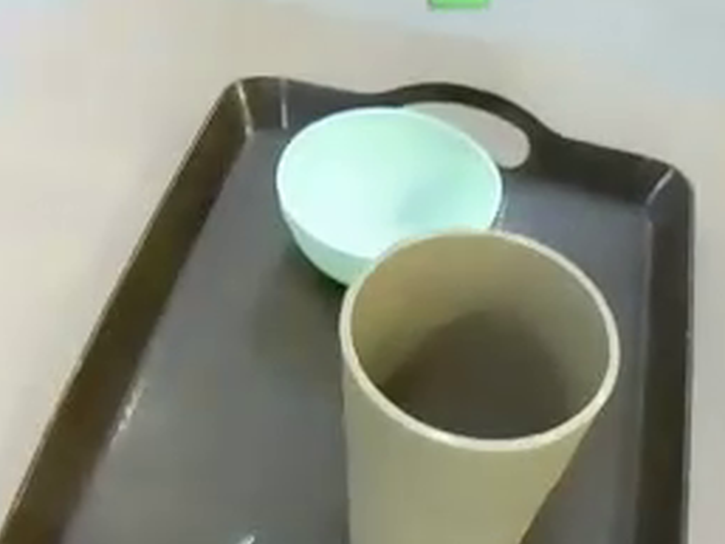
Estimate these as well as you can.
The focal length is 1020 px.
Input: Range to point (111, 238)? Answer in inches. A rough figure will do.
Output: 22 in
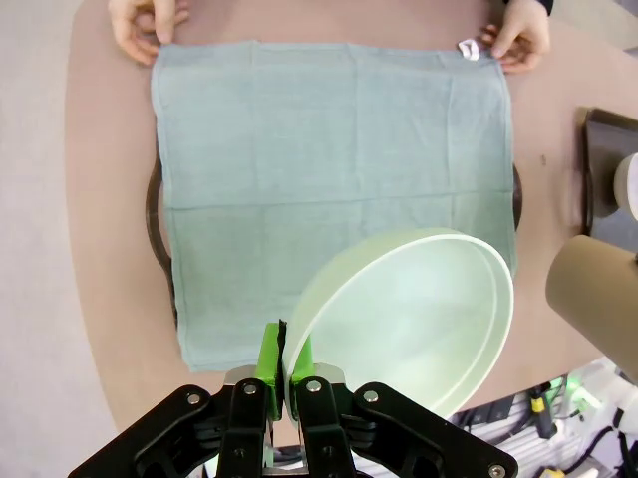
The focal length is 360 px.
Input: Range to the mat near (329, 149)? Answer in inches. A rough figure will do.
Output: 15 in
